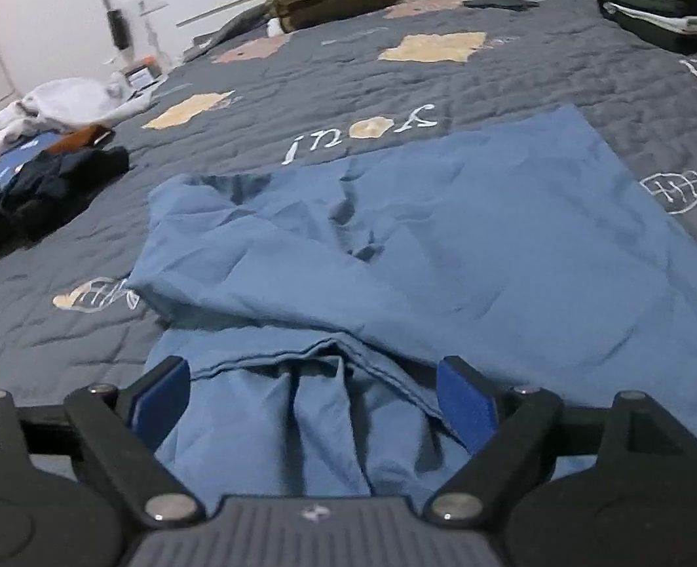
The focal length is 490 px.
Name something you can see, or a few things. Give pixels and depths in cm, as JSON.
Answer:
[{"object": "blue garment", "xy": [452, 269], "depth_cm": 33.8}]

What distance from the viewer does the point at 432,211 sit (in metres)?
0.401

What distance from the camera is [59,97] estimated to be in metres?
1.131

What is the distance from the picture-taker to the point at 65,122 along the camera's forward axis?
3.546 feet

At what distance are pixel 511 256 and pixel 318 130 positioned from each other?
39.6 centimetres

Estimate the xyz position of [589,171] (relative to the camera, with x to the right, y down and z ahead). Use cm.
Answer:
(21.0, -9.3, 37.8)

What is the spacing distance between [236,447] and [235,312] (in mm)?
103

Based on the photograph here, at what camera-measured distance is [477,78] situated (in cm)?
64.3

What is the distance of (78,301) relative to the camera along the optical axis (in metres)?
0.460

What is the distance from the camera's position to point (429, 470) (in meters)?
0.218

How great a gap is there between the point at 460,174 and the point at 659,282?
0.224m

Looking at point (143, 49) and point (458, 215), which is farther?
point (143, 49)

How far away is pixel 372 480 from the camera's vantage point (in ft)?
0.698

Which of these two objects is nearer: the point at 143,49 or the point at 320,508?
the point at 320,508

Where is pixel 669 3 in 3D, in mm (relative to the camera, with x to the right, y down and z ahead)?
(515, -421, 547)

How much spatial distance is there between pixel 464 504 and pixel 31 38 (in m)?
2.712

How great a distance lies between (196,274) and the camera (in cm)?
34.0

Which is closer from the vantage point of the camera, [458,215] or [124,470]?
[124,470]
